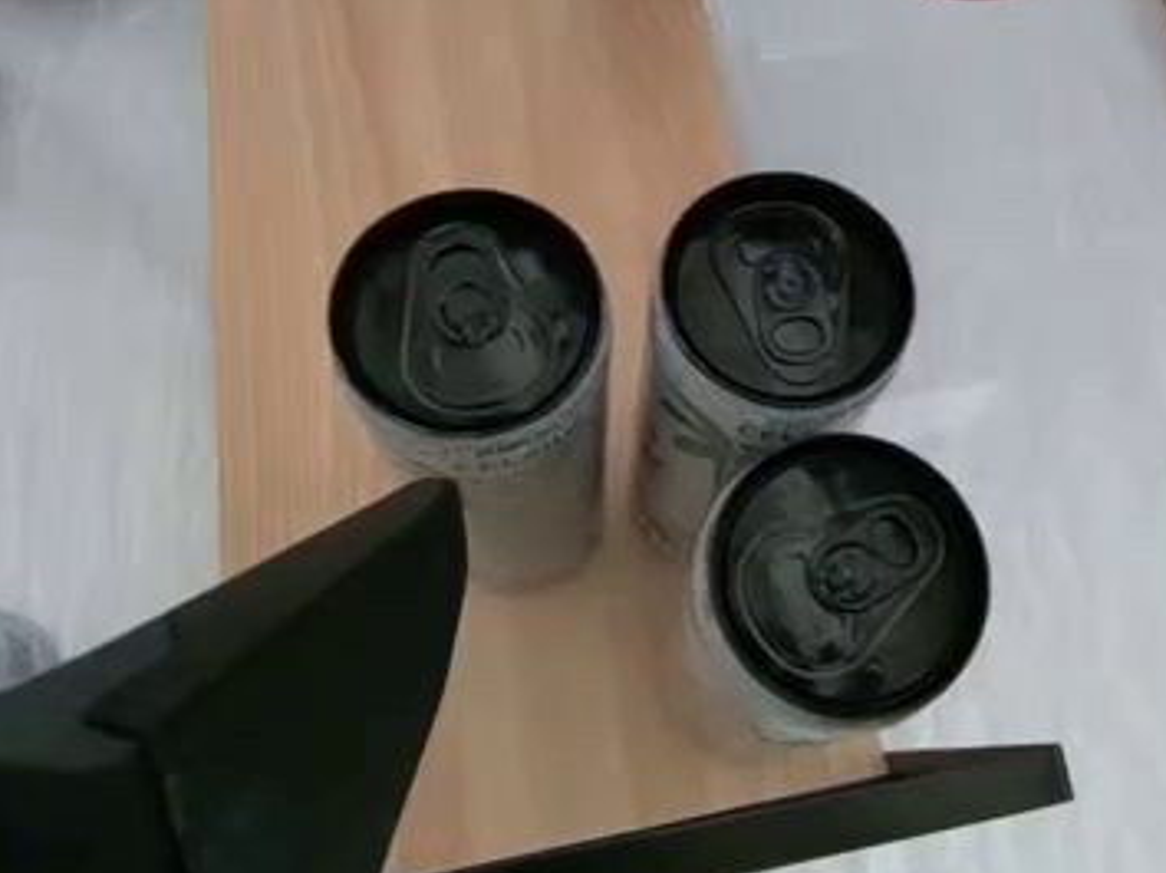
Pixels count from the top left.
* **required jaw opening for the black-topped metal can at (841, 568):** 56 millimetres.
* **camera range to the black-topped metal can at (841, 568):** 202 millimetres.
